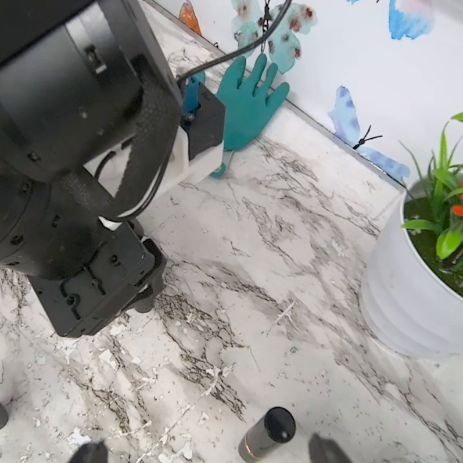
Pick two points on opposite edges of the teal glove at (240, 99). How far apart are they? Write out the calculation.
True span: about 8.3 cm
Edge pixels: (220, 85), (269, 121)
Span in pixels = sqrt((269 - 220)^2 + (121 - 85)^2) = 61 px
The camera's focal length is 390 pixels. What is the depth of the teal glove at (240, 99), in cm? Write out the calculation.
Depth = focal length * true span / span in pixels = 390 * 8.3 / 61 = 53.1 cm
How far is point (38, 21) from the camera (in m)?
0.10
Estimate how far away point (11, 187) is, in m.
0.14
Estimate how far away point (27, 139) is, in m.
0.11
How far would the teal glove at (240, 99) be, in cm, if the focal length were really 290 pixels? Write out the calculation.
Depth = focal length * true span / span in pixels = 290 * 8.3 / 61 = 39.5 cm
